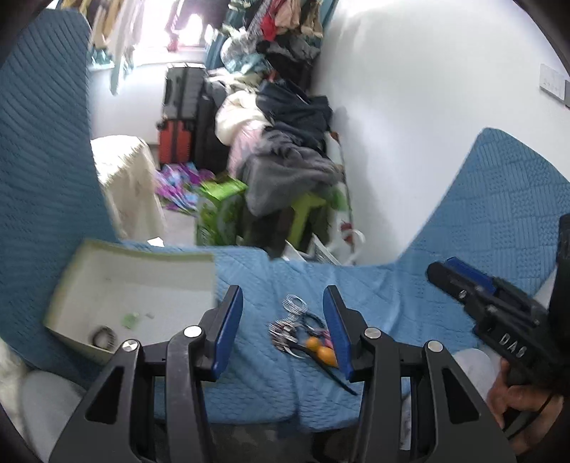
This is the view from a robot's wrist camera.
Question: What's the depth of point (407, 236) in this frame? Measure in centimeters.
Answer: 61 centimeters

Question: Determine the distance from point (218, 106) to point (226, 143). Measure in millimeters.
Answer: 287 millimeters

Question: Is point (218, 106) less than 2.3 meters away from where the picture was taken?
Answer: yes

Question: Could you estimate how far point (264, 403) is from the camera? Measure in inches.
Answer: 9 inches

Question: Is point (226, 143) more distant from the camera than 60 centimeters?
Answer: yes

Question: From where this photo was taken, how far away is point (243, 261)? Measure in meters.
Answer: 0.44 meters

